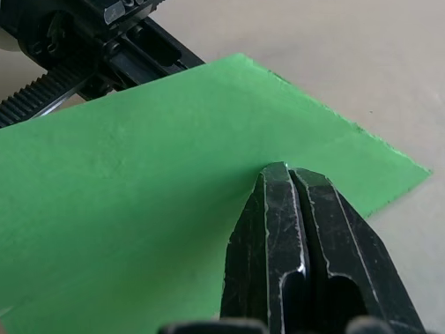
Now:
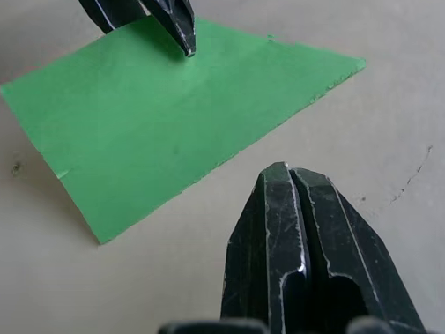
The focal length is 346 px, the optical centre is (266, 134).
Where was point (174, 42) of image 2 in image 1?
moved
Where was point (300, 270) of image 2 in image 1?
on the gripper
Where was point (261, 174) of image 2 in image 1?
on the gripper
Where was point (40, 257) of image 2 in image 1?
out of view
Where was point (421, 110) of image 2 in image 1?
out of view
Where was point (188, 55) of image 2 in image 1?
moved
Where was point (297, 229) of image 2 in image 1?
on the gripper
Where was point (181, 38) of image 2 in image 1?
moved
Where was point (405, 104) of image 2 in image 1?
[444, 231]
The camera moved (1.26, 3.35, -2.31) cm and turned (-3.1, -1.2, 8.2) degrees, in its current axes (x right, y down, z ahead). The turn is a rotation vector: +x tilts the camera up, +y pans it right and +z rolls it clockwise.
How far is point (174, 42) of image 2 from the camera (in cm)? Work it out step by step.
Same point in image 1: it moved, so can't triangulate
Estimated depth ≈ 15.7 cm
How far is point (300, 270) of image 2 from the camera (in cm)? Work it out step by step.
Same point in image 1: it moves with the camera, so can't triangulate
Estimated depth ≈ 5.8 cm
